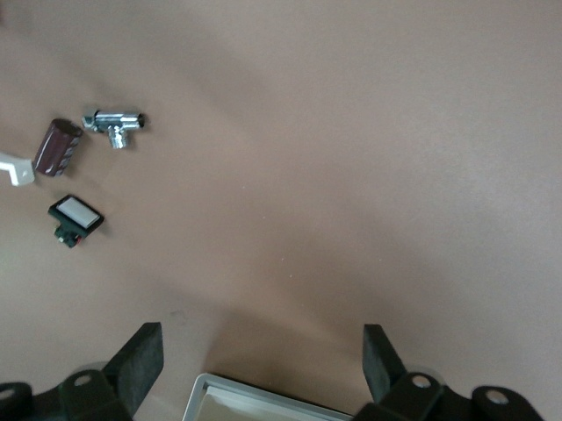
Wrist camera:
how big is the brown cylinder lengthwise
0.067 m
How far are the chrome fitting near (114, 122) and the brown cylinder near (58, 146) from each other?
0.072 m
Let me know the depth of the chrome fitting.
0.346 m
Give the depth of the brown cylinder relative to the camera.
0.360 m
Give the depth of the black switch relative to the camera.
0.392 m
